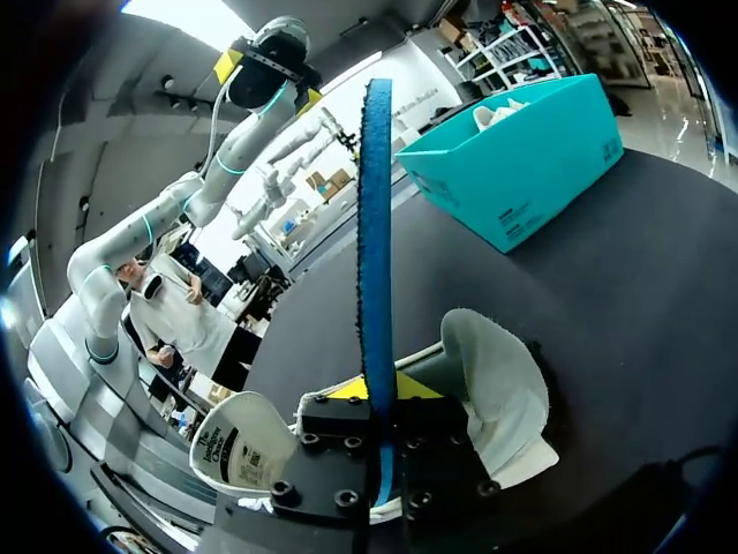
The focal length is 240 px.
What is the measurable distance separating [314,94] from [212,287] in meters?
2.864

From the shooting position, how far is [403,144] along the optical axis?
6.002 feet

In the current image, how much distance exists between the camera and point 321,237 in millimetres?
1269

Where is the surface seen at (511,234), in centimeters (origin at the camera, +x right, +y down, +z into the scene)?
(14.3, -5.6, 24.9)

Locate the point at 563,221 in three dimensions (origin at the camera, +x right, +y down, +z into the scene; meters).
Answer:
(0.212, -0.076, 0.229)

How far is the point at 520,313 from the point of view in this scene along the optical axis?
0.199 metres

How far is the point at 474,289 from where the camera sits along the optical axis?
26.3cm

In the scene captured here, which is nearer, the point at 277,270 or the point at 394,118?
the point at 277,270

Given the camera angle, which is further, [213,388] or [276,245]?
[213,388]

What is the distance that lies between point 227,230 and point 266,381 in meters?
4.614

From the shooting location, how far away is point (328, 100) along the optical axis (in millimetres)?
3307

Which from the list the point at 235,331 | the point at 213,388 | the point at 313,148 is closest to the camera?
the point at 235,331

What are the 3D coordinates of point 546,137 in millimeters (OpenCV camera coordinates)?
(177, -163, 191)

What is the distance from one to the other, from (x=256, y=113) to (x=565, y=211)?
1.863ft

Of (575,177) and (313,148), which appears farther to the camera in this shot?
(313,148)

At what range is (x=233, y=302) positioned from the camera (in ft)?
14.130

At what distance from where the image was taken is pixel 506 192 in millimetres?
223

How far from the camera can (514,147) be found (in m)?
0.197

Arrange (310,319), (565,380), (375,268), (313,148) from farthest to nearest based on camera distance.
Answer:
(313,148), (310,319), (565,380), (375,268)

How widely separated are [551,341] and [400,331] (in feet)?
0.592

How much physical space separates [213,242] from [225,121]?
2.418 meters

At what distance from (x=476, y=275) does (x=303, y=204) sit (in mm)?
4356

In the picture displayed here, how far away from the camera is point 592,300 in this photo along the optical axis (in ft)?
0.495
